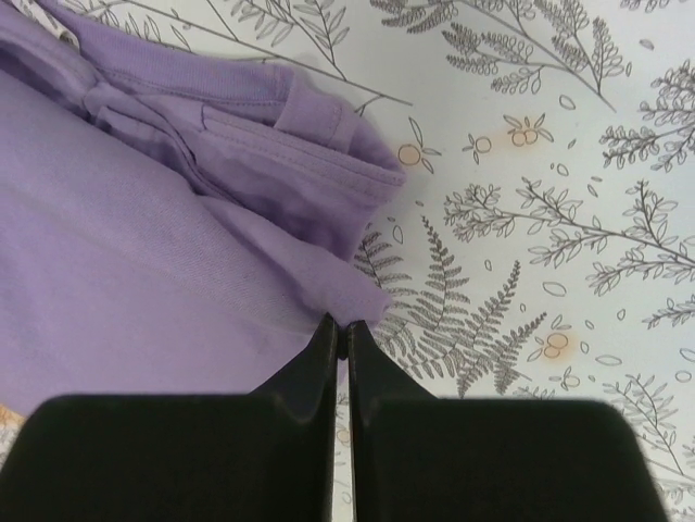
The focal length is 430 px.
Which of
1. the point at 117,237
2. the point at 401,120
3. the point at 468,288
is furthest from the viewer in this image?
the point at 468,288

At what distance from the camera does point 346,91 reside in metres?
0.159

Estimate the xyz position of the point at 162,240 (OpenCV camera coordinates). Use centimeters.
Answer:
(-5.9, -0.8, 13.5)

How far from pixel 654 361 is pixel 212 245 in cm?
19.1

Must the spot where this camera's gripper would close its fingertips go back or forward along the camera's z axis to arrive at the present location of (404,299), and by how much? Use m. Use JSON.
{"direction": "forward", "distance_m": 0.045}

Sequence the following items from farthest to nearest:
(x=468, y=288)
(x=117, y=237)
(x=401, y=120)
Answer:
(x=468, y=288) → (x=401, y=120) → (x=117, y=237)

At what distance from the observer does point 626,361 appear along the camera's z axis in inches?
7.38

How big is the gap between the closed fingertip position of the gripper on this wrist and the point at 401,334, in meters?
0.061

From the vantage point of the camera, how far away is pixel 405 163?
167 mm

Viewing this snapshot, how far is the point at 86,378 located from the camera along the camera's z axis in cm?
21.9

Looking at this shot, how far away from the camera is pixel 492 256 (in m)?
0.177

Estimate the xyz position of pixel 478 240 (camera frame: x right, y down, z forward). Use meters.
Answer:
(0.054, -0.010, 0.175)

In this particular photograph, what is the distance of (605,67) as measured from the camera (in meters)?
0.141

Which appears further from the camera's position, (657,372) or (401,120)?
(657,372)

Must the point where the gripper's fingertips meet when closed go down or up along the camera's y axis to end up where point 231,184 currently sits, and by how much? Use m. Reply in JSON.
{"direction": "up", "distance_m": 0.051}

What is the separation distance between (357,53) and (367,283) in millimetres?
83

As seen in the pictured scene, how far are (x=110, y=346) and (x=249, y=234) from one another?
119mm

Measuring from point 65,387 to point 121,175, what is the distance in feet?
0.491

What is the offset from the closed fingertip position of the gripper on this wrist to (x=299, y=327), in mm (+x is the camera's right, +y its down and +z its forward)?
(-16, 2, -1)

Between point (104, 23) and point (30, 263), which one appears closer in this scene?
point (104, 23)

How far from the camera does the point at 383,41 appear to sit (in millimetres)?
149

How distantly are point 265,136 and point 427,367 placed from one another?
130mm

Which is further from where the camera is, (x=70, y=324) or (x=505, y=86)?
(x=70, y=324)

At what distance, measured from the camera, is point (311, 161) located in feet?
0.510

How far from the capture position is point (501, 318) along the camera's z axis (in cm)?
18.9

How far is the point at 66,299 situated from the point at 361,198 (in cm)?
14.7

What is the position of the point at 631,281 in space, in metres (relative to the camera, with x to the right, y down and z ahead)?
(0.115, 0.006, 0.171)
